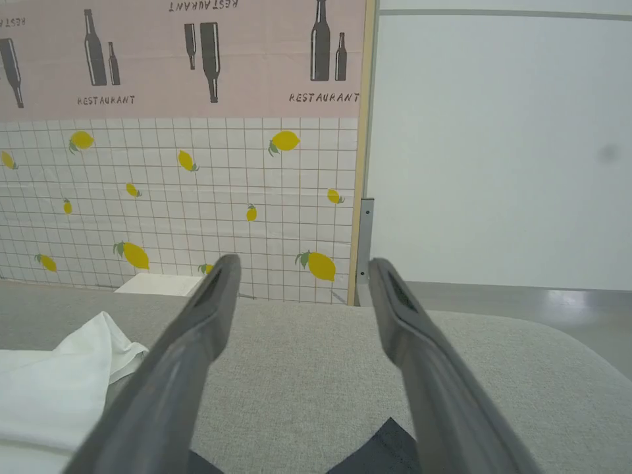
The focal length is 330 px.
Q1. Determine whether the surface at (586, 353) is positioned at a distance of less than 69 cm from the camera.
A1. Yes.

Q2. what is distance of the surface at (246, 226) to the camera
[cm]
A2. 94.9 cm.

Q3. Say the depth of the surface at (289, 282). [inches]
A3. 39.5 in.

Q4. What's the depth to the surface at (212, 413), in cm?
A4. 27.3 cm.

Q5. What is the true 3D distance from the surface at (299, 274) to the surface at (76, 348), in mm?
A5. 719 mm.

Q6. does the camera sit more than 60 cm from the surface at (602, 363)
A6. No.

